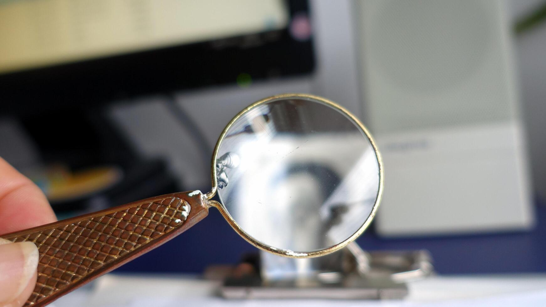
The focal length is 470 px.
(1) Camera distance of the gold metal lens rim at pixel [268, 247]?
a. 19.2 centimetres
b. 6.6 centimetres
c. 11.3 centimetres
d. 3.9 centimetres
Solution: c. 11.3 centimetres
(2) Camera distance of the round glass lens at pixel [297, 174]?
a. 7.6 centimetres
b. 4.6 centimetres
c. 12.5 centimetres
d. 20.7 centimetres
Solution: c. 12.5 centimetres
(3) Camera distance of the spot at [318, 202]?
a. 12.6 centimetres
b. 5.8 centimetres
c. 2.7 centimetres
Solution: a. 12.6 centimetres
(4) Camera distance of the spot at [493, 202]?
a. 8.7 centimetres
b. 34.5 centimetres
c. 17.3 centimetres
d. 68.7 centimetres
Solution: c. 17.3 centimetres
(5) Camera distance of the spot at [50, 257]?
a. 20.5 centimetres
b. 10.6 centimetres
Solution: b. 10.6 centimetres
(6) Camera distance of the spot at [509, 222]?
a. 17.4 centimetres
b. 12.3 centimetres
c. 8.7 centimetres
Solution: a. 17.4 centimetres
